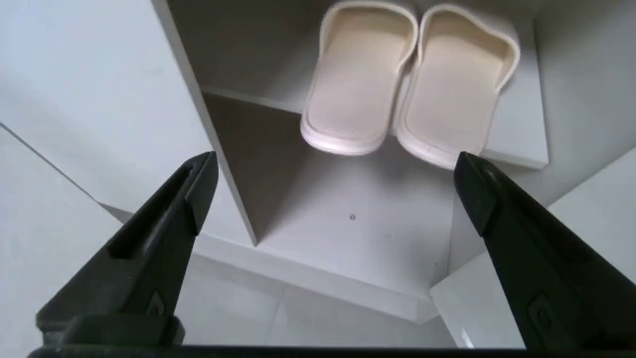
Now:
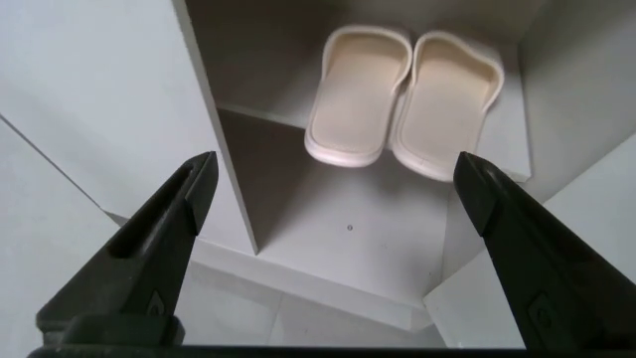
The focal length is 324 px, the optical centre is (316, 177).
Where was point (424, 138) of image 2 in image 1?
[432, 123]
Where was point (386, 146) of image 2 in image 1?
[389, 132]
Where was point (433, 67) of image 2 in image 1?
[441, 44]
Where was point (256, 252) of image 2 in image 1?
[255, 243]
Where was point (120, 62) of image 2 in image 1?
[92, 42]
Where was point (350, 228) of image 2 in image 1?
[352, 217]
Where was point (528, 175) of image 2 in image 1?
[545, 162]
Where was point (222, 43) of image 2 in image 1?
[212, 23]
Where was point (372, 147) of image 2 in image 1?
[374, 133]
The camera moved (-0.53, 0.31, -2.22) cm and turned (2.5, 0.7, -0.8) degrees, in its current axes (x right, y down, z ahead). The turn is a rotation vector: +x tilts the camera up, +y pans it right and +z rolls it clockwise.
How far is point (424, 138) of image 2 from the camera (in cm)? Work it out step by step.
Same point in image 1: (432, 123)
Lens distortion: small
With the camera's turn undone = (432, 123) rotated by (-2.5, -0.7, 0.8) degrees = (427, 139)
Parallax in x = 427 - 424 = 3 px, too small to triangulate
Depth by eye: about 28.7 cm
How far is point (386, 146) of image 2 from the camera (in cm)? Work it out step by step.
Same point in image 1: (389, 132)
Lens distortion: small
With the camera's turn undone = (389, 132) rotated by (-2.5, -0.7, 0.8) degrees = (385, 147)
Parallax in x = 385 - 386 = -1 px, too small to triangulate
Depth by eye: about 29.3 cm
